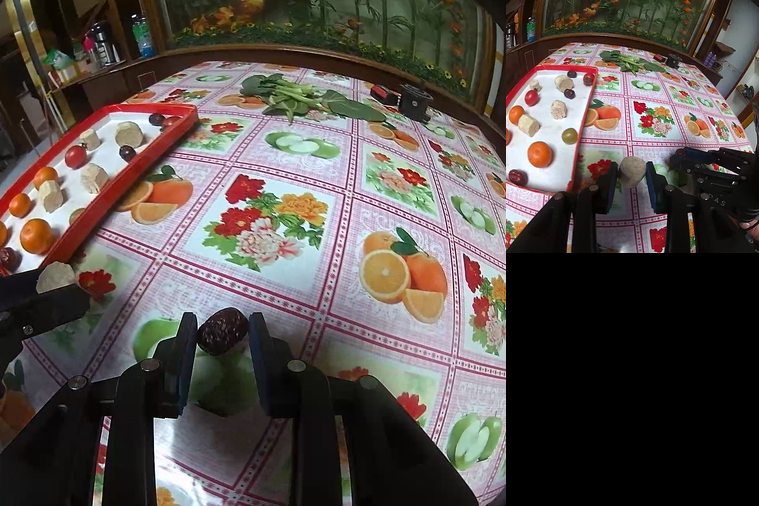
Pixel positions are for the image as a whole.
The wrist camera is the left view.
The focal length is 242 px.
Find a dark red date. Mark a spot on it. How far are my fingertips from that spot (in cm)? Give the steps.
Where the fingertips would meet: at (221, 324), depth ≈ 12.9 cm
Dark red date: at (223, 335), depth ≈ 11.5 cm
Ahead = object depth − fingertip depth = 11.5 − 12.9 = -1.4 cm
Right of the fingertips ≈ 0.1 cm
Down from the fingertips ≈ 0.2 cm
Straight-line distance = √(ahead² + right² + down²) = √((-1.4)² + 0.1² + 0.2²) = 1.4 cm
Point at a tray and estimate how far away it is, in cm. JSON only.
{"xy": [127, 172], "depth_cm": 20.9}
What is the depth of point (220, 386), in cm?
12.6
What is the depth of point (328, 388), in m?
0.064
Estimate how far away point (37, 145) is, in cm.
241.4
